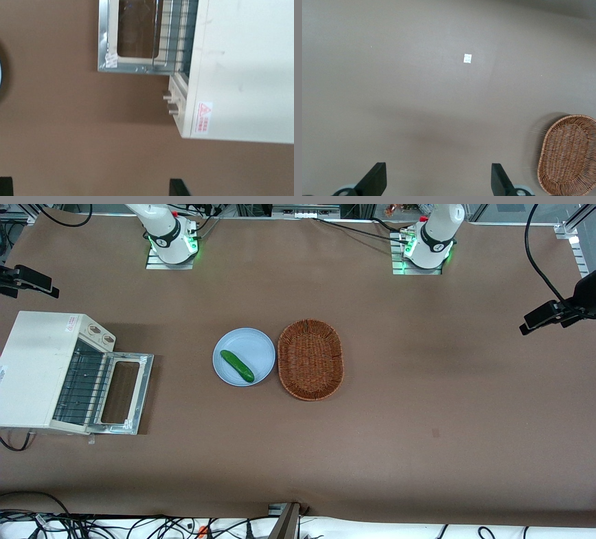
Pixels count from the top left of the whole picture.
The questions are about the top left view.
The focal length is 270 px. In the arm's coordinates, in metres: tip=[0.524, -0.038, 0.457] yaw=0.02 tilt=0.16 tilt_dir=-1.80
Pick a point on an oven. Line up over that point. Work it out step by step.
Oven: pixel (254, 32)
Going straight down, the gripper lands at: (116, 56)
Gap right in the image ~ 0.200 m
Gap up in the image ~ 0.060 m
Image right, in the arm's axes = (cos(yaw), sin(yaw)) = (cos(0.02), sin(0.02)) = (1.000, 0.020)
Image up, in the arm's axes = (-sin(yaw), cos(yaw)) = (-0.020, 1.000)
Move = gap right * image right + gap up * image up = 0.200 * (1.000, 0.020) + 0.060 * (-0.020, 1.000) = (0.199, 0.064) m
Target = tip + move = (0.524, -0.038) + (0.199, 0.064) = (0.723, 0.026) m
Distance to move = sqrt(0.199**2 + 0.064**2) = 0.209 m
Lined up before the move (within 0.02 m)? 0.209 >= 0.02, so no
